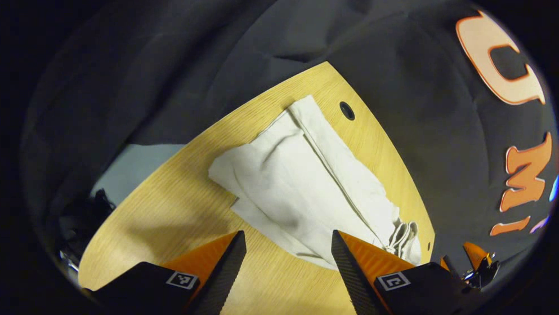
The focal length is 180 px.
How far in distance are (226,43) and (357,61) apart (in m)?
0.132

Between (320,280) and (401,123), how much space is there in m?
0.208

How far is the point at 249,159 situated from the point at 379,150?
0.147 meters

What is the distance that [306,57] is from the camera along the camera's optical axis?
0.146 meters

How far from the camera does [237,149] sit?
7.1 cm

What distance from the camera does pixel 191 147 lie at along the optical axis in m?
0.065

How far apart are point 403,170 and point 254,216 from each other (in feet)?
0.732

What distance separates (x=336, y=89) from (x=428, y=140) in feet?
0.486

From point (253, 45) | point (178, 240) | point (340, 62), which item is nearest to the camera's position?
point (178, 240)

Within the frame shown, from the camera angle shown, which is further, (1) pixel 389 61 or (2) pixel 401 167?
(2) pixel 401 167

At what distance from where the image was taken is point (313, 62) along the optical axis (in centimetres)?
16.2

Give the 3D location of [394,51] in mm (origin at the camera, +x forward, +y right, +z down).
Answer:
(123, 113, -122)

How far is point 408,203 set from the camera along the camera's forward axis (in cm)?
18.1

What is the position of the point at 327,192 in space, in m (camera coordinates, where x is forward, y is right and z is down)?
(0.093, 0.026, 0.022)

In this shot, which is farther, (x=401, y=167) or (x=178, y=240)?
(x=401, y=167)

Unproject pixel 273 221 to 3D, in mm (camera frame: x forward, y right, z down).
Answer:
(70, -3, 30)

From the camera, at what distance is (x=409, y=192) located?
19.4 cm

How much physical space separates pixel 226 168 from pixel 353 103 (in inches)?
6.16

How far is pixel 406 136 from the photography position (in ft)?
0.621

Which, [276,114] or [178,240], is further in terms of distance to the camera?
[276,114]

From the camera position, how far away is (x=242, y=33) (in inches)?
4.41

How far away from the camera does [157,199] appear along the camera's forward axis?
2.00 inches

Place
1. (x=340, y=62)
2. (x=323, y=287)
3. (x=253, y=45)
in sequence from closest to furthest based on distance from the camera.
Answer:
(x=323, y=287), (x=253, y=45), (x=340, y=62)
